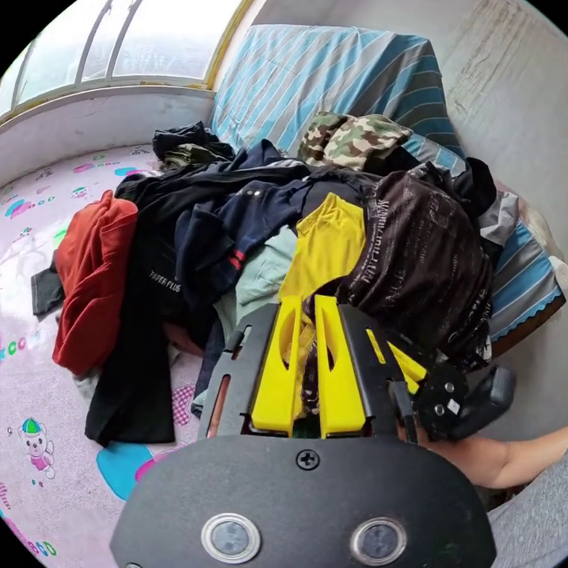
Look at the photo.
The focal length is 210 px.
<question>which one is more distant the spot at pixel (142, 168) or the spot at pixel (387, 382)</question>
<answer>spot at pixel (142, 168)</answer>
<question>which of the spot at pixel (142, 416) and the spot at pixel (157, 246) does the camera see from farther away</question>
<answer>spot at pixel (157, 246)</answer>
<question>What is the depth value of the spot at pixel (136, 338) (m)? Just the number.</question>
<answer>0.329</answer>
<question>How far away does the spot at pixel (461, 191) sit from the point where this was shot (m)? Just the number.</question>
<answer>0.368</answer>
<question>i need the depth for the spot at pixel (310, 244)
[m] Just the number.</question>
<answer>0.292</answer>
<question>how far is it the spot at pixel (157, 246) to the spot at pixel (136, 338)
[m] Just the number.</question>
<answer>0.177</answer>
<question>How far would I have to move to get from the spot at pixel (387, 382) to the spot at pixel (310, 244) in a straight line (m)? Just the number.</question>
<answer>0.242</answer>
